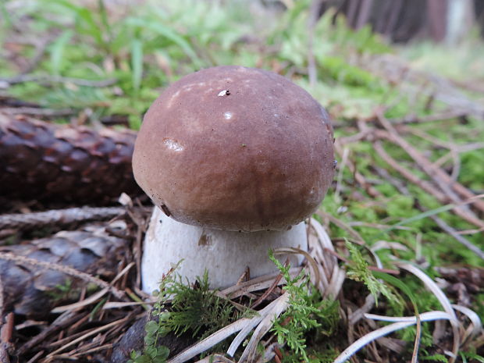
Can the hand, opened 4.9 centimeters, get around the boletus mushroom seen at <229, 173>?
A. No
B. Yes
A.
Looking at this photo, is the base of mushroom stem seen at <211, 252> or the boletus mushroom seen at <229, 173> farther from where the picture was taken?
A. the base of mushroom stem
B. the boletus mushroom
A.
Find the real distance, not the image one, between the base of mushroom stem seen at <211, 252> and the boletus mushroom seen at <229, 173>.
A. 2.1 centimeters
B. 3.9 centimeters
B.
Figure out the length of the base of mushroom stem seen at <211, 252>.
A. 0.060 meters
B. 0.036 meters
A.
